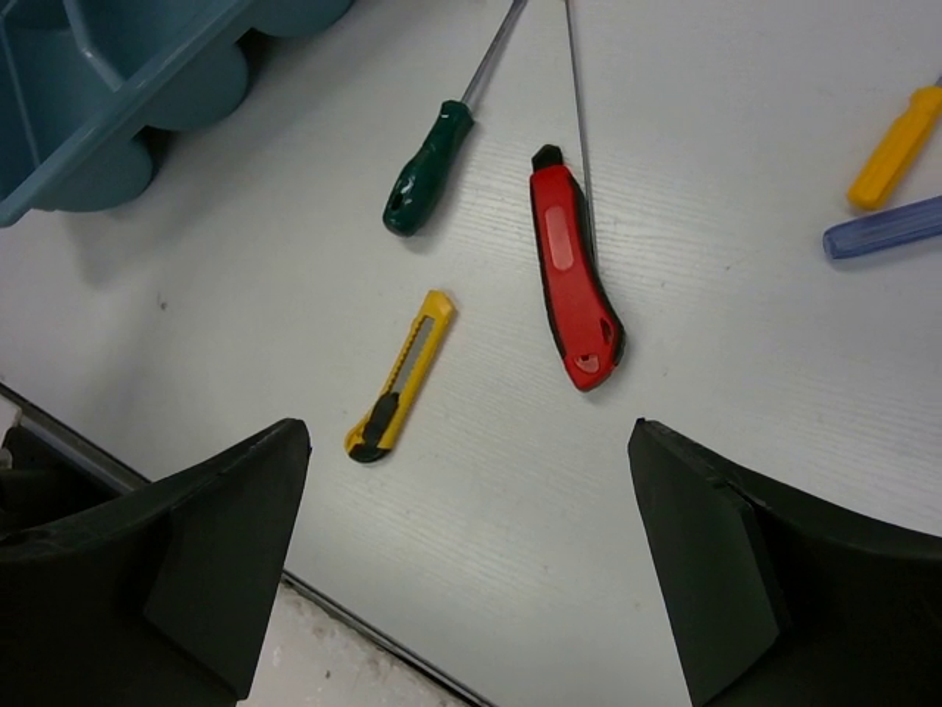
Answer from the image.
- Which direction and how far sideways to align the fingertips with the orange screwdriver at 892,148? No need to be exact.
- 21 cm to the right, roughly.
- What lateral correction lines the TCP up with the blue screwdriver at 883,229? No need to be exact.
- Just about 21 cm to the right.
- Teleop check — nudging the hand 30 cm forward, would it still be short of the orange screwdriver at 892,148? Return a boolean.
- false
